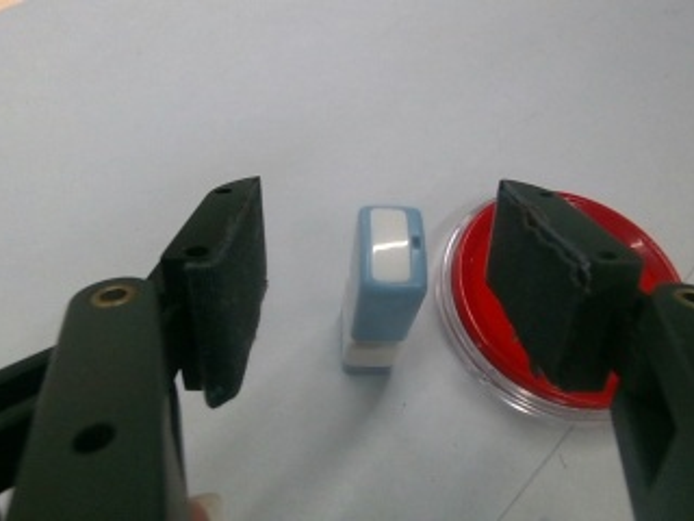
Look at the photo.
closer one? point (300, 144) / the small light-blue stamp @ (387, 287)
Answer in a sentence.
Answer:
Comparing point (300, 144) and the small light-blue stamp @ (387, 287), the smaller distance from the camera belongs to the small light-blue stamp @ (387, 287).
Say whether point (417, 346) sits closer to the lens than point (152, 77) does. Answer yes or no.
Answer:
yes
Compare the depth of point (617, 79) and point (426, 346); which is closer to the camera? Answer in a sentence.
Answer:
Comparing how far point (617, 79) and point (426, 346) are from the camera, the nearer is point (426, 346).
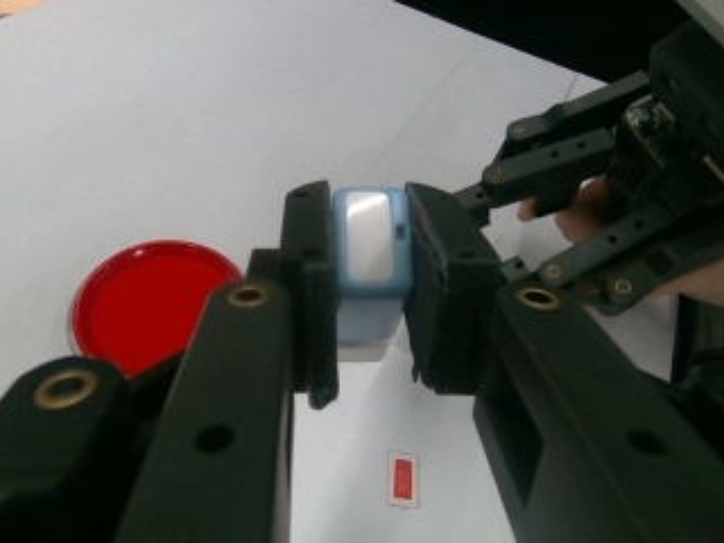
closer one? point (609, 193) / point (390, 44)
Answer in a sentence.
Answer:
Comparing point (609, 193) and point (390, 44), the smaller distance from the camera belongs to point (609, 193).
Say whether the small light blue box @ (367, 234) sits closer to the lens than point (290, 329) does. Answer yes or no.
Answer:
no
Compare the depth of point (71, 283) and point (227, 139); which is closer to the camera? Answer in a sentence.
Answer:
Comparing how far point (71, 283) and point (227, 139) are from the camera, the nearer is point (71, 283).
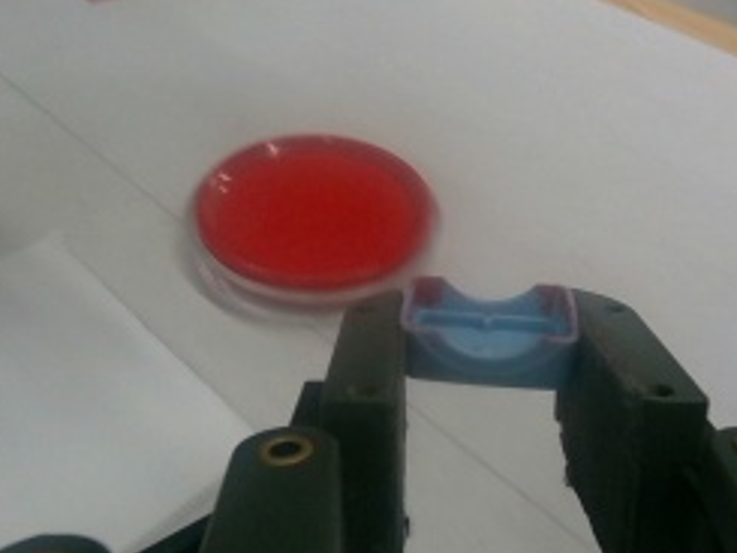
Compare the depth of the red dish @ (311, 220) and point (555, 205); which is closer to the camera? Answer in a sentence.
Answer:
Comparing how far the red dish @ (311, 220) and point (555, 205) are from the camera, the nearer is the red dish @ (311, 220).
